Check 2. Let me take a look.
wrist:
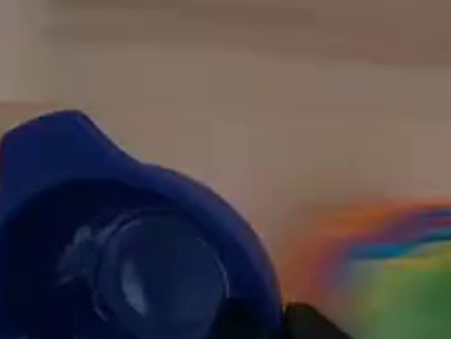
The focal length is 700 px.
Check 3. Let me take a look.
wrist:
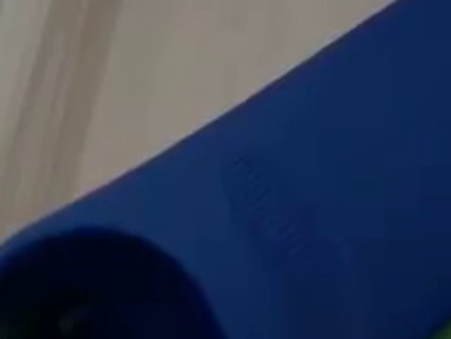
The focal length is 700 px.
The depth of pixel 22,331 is 90 millimetres.
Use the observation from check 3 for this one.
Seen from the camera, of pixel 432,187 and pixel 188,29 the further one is pixel 188,29.
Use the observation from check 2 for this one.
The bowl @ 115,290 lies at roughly 131 millimetres from the camera.
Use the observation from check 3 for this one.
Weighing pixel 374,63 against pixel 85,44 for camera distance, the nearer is pixel 374,63.
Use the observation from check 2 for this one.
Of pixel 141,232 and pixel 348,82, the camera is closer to pixel 141,232.
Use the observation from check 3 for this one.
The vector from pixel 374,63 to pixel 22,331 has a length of 56 millimetres.
